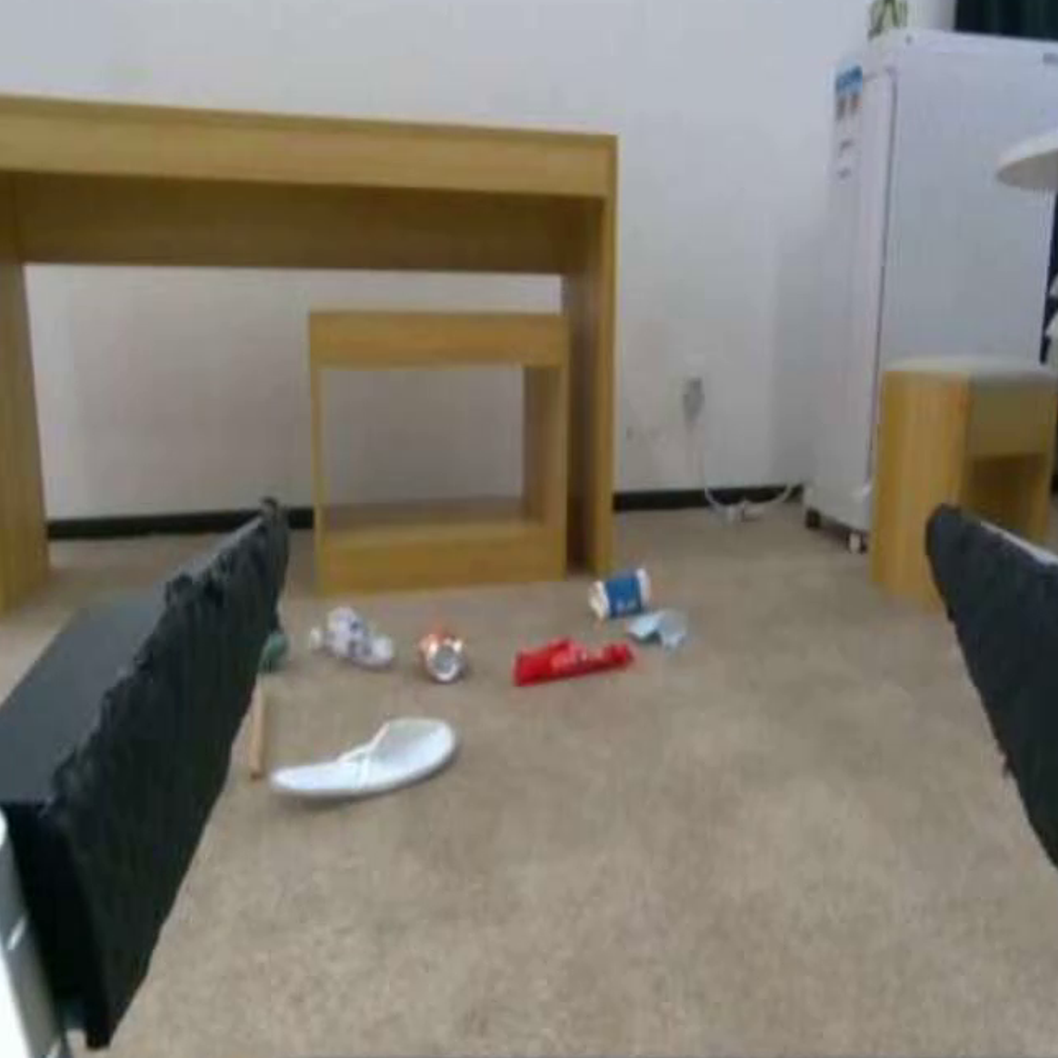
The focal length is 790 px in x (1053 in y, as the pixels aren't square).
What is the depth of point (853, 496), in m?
2.159
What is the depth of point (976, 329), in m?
2.103
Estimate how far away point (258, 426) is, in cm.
222.1
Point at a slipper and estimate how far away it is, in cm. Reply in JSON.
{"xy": [408, 749], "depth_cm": 109.4}
